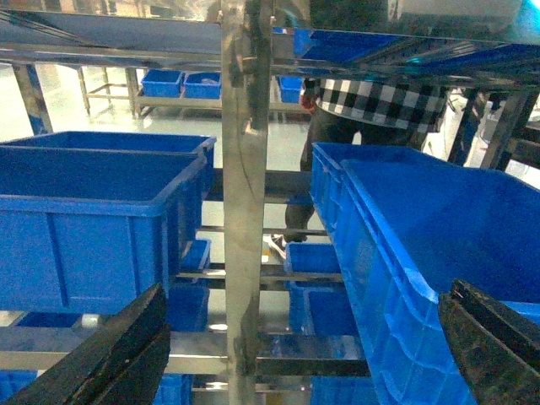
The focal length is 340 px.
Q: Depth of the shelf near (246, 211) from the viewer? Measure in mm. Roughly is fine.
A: It's about 320mm away.
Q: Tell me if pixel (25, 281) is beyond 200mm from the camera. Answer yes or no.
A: Yes
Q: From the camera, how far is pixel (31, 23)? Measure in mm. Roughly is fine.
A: About 327mm from the camera.
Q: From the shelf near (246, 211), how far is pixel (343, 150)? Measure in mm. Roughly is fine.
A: Around 812mm, point to point.
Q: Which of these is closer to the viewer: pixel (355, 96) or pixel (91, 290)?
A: Closer: pixel (91, 290)
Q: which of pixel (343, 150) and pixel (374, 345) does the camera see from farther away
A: Pixel (343, 150), by depth.
